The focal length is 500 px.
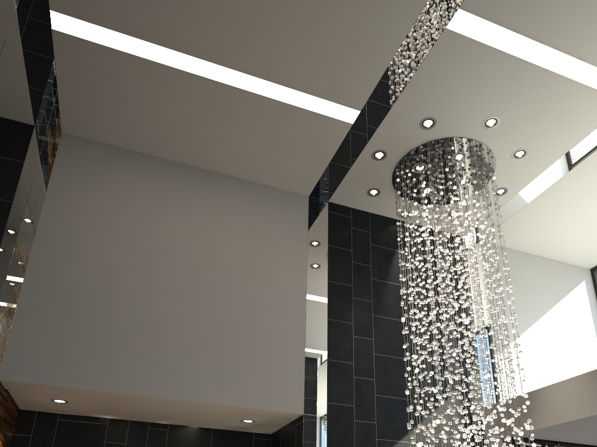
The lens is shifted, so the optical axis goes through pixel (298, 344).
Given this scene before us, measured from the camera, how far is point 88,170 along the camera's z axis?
19.8 ft

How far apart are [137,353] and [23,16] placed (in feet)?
11.1

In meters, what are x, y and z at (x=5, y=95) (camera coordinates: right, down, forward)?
(-3.26, -2.77, 5.60)

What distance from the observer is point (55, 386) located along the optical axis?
5.10m

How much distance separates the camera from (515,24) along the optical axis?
4684mm

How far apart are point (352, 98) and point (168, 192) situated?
250 cm

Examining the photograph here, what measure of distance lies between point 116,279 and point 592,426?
19.4ft

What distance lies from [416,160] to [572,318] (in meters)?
3.93

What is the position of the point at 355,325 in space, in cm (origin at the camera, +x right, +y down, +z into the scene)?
(76, -25, 662)

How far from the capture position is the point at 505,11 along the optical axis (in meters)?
4.58

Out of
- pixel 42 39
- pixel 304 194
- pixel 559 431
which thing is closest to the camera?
pixel 42 39

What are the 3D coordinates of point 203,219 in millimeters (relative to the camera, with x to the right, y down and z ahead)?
(-1199, -1577, 6363)

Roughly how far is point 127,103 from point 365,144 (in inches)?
110

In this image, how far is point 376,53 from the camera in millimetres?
4997

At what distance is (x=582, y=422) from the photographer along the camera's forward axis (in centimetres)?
595

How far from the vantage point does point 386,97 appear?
549 cm

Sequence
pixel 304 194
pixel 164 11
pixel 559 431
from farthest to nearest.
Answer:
pixel 304 194 > pixel 559 431 > pixel 164 11

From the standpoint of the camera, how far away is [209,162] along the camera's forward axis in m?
6.51

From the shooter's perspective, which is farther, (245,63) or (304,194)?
(304,194)

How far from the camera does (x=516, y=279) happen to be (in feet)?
26.2

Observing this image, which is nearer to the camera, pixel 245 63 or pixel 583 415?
pixel 245 63

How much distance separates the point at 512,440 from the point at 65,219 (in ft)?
20.6

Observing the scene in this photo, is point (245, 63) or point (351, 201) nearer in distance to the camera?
point (245, 63)
